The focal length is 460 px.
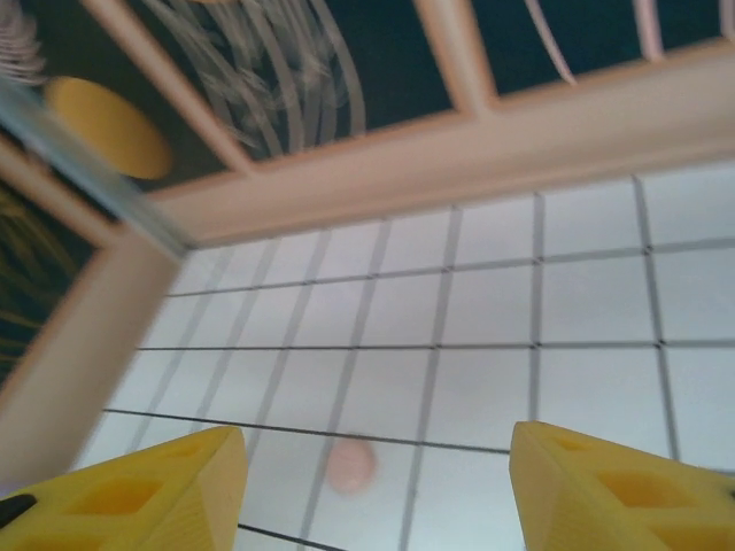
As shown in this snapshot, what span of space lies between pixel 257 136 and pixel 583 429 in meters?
0.513

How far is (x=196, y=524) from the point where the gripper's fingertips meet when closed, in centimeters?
3.7

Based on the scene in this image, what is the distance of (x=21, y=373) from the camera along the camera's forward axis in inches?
25.09

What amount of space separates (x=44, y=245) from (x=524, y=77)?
2.295 ft

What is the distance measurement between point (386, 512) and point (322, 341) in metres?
0.213

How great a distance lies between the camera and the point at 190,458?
7.5 centimetres

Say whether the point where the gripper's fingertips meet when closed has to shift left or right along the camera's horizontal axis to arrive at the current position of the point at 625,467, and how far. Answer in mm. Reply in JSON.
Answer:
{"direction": "right", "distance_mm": 38}

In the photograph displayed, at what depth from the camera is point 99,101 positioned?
62.5 cm

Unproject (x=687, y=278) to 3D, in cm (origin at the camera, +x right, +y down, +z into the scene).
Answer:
(28.3, -0.2, 39.7)

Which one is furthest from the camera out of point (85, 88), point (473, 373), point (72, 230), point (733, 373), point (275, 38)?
point (72, 230)

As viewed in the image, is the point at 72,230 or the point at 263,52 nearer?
the point at 263,52

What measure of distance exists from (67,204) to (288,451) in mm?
545

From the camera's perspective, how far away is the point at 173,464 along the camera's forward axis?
0.073 meters

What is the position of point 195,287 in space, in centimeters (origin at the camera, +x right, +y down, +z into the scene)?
(-28.3, 1.2, 74.7)

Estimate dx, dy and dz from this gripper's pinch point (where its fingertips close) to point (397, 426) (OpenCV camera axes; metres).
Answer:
(0.028, 0.108, 0.347)

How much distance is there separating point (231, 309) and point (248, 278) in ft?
0.182

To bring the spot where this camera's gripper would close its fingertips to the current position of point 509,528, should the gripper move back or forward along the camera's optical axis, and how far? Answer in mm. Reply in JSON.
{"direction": "forward", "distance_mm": 254}

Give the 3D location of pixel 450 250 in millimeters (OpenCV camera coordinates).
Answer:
(100, -35, 541)

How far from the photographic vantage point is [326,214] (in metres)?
0.693

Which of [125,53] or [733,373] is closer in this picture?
[733,373]

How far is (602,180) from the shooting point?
19.65 inches

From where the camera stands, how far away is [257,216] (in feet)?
2.480

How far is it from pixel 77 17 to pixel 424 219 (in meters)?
0.475

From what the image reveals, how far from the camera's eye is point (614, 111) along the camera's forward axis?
460mm

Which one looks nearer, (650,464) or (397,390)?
(650,464)

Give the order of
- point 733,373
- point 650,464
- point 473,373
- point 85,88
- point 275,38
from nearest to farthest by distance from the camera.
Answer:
point 650,464 < point 733,373 < point 473,373 < point 275,38 < point 85,88

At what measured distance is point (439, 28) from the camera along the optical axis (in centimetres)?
43.7
